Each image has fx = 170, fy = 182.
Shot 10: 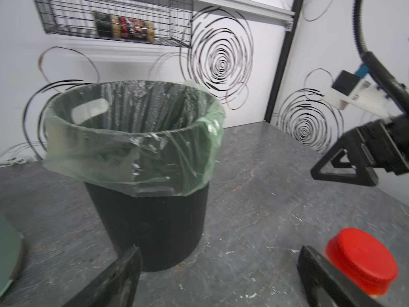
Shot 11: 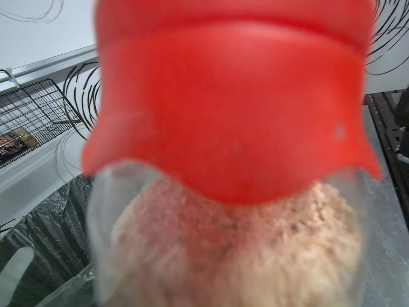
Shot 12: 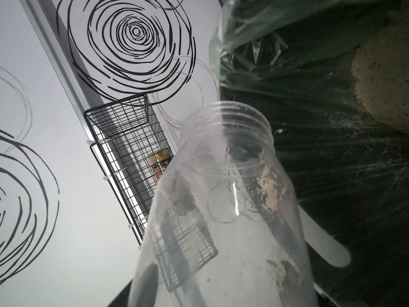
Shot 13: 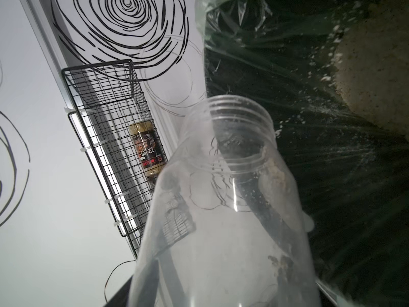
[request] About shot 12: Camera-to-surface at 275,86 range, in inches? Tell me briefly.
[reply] Approximately 5.0 inches.
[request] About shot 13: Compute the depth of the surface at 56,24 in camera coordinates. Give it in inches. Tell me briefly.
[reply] About 14.4 inches.
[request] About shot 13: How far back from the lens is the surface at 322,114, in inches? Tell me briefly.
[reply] About 6.7 inches.
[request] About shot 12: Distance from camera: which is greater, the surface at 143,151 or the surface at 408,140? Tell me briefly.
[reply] The surface at 143,151 is farther.
